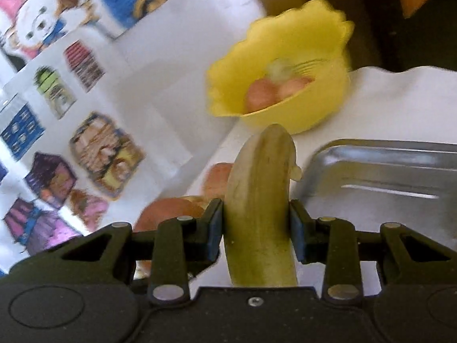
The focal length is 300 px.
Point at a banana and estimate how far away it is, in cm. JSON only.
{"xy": [256, 201], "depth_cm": 11.7}
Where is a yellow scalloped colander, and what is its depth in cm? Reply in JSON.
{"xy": [311, 36], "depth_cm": 42.8}
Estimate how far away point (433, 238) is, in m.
0.215
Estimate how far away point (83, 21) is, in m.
0.317
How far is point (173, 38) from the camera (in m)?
0.422
